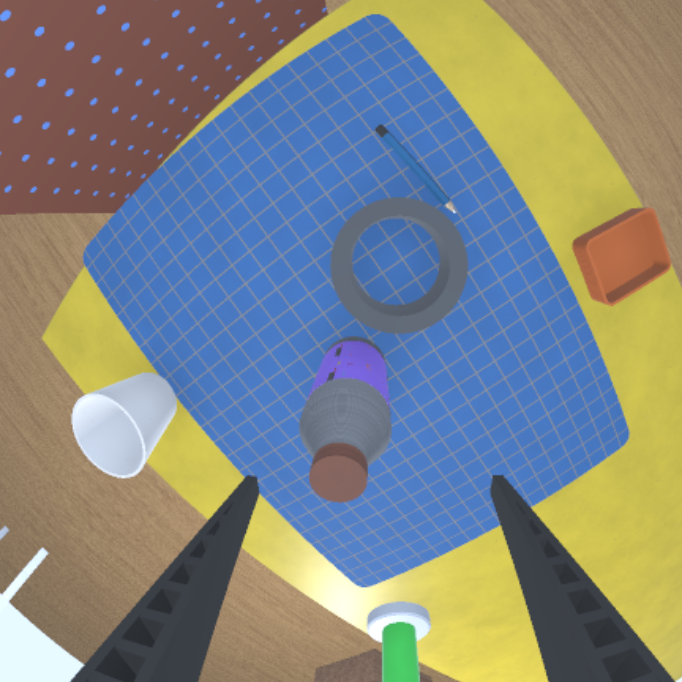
### Which is farther out, the pencil @ (414, 166) or the bottle @ (346, 419)? Reply in plain English.
The pencil is further.

### Work out whether the tray @ (622, 254) or the spot at pixel (474, 480) is the more distant one. Reply in plain English.
The spot at pixel (474, 480), I'd say.

### which is nearer, the cup @ (116, 430) or the spot at pixel (335, 109)
Reply in plain English.
the spot at pixel (335, 109)

### How far from the camera would you say the spot at pixel (558, 155) is (centimeters)? No need to be exact. Reply in plain English.
Around 29 cm.

### What's nearer the camera in this picture, the spot at pixel (595, 134) or the spot at pixel (204, 101)? Reply in plain English.
Closer: the spot at pixel (595, 134)

